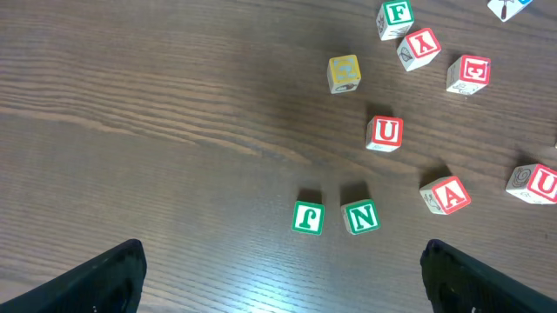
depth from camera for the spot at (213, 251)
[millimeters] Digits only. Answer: 315
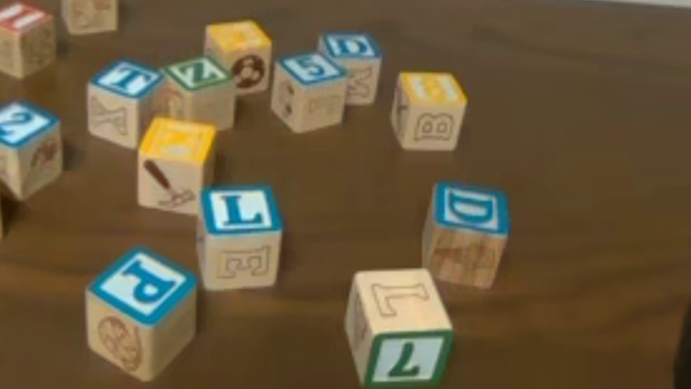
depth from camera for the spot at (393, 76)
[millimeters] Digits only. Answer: 504
